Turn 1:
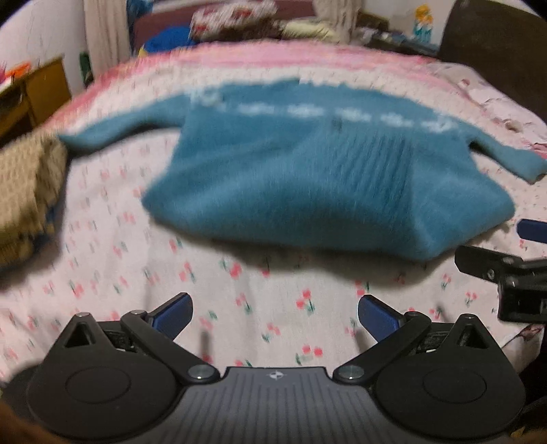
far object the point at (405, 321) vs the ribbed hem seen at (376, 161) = ribbed hem seen at (376, 161)
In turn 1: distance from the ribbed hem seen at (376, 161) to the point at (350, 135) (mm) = 29
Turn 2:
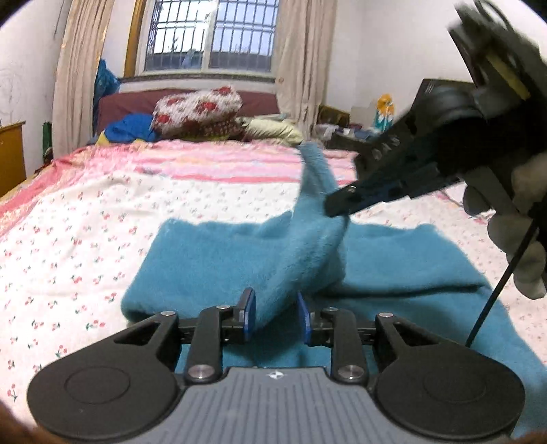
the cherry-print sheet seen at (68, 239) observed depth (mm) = 279
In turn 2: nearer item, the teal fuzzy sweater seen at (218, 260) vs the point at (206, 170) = teal fuzzy sweater seen at (218, 260)
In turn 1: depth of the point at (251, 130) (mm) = 292
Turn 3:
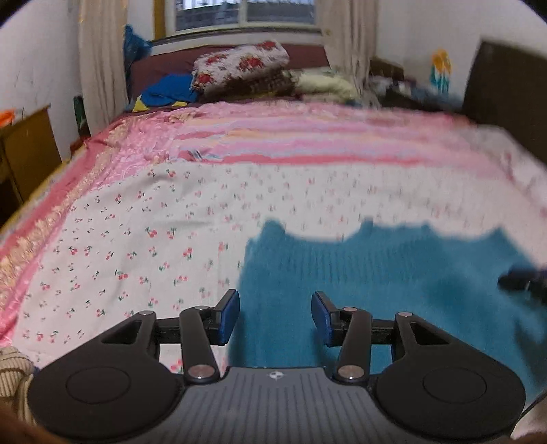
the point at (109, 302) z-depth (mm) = 247
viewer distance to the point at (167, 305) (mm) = 251
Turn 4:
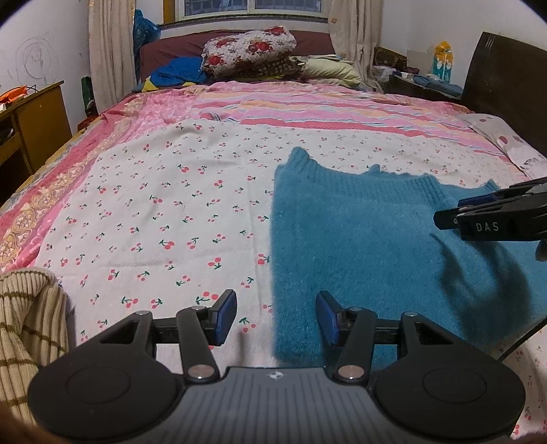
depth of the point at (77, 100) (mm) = 1429
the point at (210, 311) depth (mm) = 108
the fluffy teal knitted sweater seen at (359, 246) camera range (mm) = 219
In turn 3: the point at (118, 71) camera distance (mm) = 1423
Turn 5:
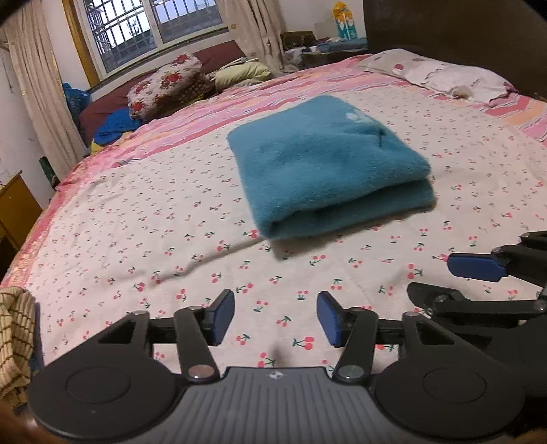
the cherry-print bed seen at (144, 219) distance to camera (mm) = 399
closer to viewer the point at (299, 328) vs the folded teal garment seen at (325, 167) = point at (299, 328)
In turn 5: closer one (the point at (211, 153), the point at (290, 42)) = point at (211, 153)
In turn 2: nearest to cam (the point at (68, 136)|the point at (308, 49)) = point at (68, 136)
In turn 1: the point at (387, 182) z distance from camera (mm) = 149
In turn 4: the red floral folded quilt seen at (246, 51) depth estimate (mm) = 1254
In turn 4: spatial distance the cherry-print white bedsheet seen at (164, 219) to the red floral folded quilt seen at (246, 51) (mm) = 1472
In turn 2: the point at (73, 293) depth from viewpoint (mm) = 207
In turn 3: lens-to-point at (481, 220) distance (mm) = 393
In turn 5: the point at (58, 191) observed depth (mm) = 845
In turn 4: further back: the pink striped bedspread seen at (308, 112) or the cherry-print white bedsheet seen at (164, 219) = pink striped bedspread
